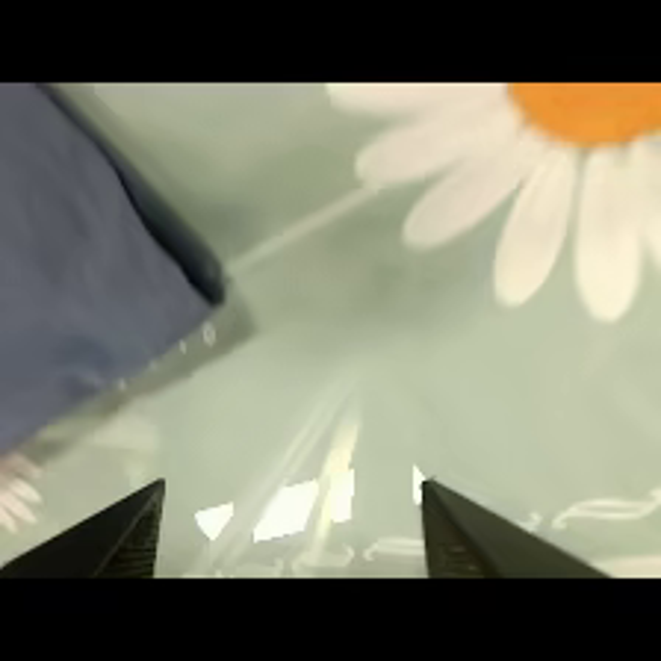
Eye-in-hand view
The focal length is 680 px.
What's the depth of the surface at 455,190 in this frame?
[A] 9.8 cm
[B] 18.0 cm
[B]
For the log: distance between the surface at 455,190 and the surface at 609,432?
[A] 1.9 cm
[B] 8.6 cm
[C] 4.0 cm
[B]
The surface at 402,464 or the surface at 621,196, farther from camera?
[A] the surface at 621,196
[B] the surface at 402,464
[B]
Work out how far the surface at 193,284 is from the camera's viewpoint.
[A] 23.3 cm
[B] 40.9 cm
[A]
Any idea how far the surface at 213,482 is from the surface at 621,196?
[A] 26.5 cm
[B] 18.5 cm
[B]
